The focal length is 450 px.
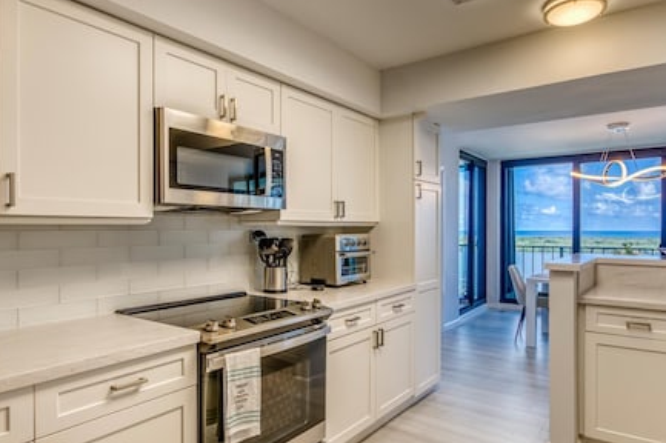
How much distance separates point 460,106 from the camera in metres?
3.19

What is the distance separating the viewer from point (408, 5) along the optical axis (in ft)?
7.97

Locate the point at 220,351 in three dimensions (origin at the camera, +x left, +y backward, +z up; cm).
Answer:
(44, -177, -51)

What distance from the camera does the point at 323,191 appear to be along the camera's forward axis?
2939 mm

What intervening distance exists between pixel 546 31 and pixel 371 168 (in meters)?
1.42

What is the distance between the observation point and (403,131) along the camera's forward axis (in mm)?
3439

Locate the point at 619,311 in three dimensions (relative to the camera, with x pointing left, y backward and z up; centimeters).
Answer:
(-159, -253, -50)

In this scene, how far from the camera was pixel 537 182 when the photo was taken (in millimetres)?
7203

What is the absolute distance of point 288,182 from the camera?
268 centimetres

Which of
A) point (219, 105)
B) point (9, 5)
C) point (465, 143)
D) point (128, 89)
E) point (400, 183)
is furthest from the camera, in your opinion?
point (465, 143)

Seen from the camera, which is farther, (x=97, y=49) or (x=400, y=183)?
(x=400, y=183)

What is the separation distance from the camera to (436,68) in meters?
3.15

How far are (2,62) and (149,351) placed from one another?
1.08 meters

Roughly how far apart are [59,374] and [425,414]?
2563mm

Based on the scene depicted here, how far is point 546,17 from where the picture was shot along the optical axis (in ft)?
7.98

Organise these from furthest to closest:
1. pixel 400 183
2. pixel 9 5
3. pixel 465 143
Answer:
pixel 465 143
pixel 400 183
pixel 9 5

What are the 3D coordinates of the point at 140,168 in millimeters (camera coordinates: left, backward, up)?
(803, -1896, 221)

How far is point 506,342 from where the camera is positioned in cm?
520

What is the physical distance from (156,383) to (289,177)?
1417mm

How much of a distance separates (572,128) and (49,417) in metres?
5.56

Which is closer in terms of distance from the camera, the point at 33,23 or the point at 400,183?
the point at 33,23

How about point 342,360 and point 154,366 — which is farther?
point 342,360

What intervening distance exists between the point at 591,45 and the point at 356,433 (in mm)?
2592
